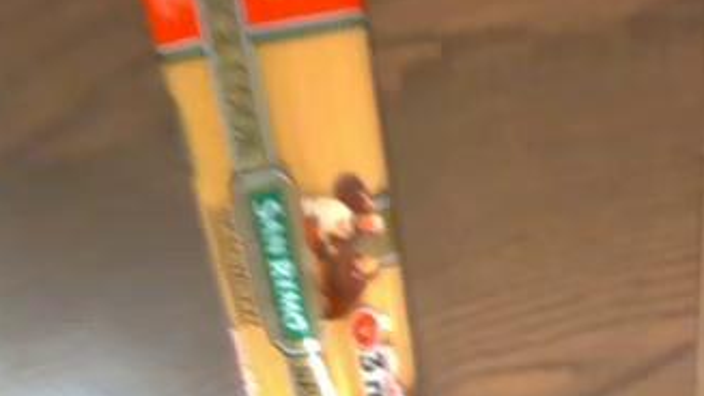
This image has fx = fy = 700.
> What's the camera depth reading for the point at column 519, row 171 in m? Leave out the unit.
0.366
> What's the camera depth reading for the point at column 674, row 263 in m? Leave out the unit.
0.415
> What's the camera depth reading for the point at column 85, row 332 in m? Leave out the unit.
0.300
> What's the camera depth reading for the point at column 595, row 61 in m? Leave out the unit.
0.368
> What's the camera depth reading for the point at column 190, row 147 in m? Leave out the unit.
0.286
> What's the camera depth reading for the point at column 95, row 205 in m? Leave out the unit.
0.293
